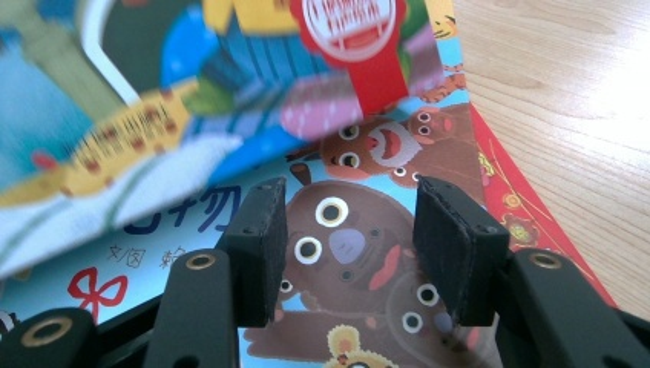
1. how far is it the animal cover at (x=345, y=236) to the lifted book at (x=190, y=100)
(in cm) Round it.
approximately 7 cm
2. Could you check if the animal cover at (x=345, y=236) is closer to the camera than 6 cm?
no
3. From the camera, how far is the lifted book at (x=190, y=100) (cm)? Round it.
approximately 10 cm
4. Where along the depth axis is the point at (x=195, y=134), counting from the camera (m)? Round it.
approximately 0.11 m
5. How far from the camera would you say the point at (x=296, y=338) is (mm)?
approximately 99 mm
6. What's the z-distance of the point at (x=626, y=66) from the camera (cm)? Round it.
approximately 16 cm
